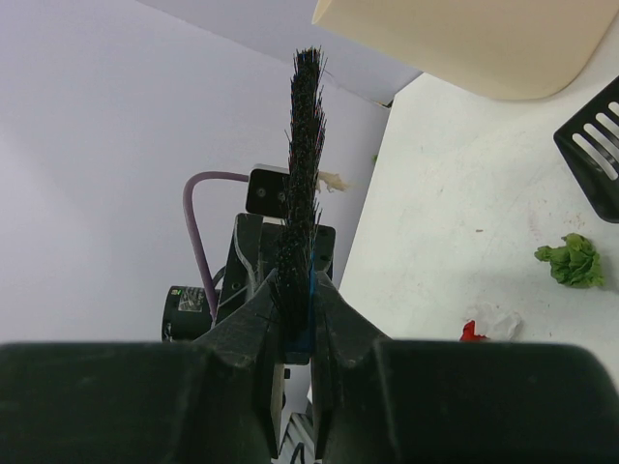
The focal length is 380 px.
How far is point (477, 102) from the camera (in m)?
0.552
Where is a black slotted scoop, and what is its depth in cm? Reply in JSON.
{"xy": [587, 139], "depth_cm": 32.9}
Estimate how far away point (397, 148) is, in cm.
78.0
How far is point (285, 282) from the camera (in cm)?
11.5
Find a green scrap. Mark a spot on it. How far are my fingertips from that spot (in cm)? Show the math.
Where the fingertips would meet: pixel (299, 278), depth ≈ 14.9 cm
Green scrap: pixel (574, 261), depth ≈ 30.8 cm
Forward = object depth - fingertip depth = 30.8 - 14.9 = 15.9 cm
Right of the fingertips ≈ 22.2 cm
Down from the fingertips ≈ 0.7 cm
Straight-line distance = √(forward² + right² + down²) = √(15.9² + 22.2² + 0.7²) = 27.3 cm
